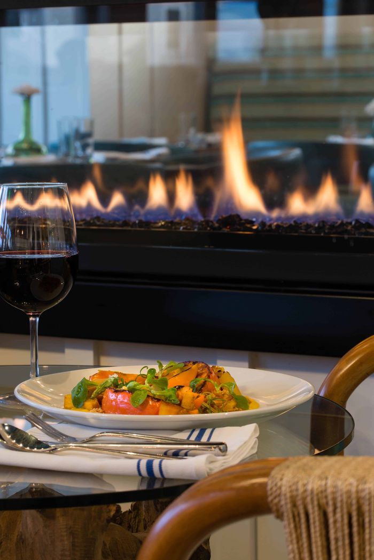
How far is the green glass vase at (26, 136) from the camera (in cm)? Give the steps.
Edges: (22, 85), (27, 156)
Physical size: about 12.4 cm
Size in pixels = sqrt((27 - 22)^2 + (156 - 85)^2) = 71 px
Focal length: about 1640 px
Distance from the camera = focal length * physical size / size in pixels = 1640 * 12.4 / 71 = 286.4 cm
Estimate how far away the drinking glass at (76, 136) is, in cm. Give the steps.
Edges: (76, 116), (76, 161)
Physical size: about 7.7 cm
Size in pixels = 161 - 116 = 45 px
Distance from the camera = focal length * physical size / size in pixels = 1640 * 7.7 / 45 = 280.6 cm
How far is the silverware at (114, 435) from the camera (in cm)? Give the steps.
Edges: (26, 419), (226, 451)
Physical size: about 17.8 cm
Size in pixels = sqrt((226 - 26)^2 + (451 - 419)^2) = 203 px
Distance from the camera = focal length * physical size / size in pixels = 1640 * 17.8 / 203 = 143.8 cm
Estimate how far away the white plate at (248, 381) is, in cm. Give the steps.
Edges: (15, 396), (305, 402)
Physical size: about 27.4 cm
Size in pixels = sqrt((305 - 15)^2 + (402 - 396)^2) = 290 px
Distance from the camera = focal length * physical size / size in pixels = 1640 * 27.4 / 290 = 155.0 cm
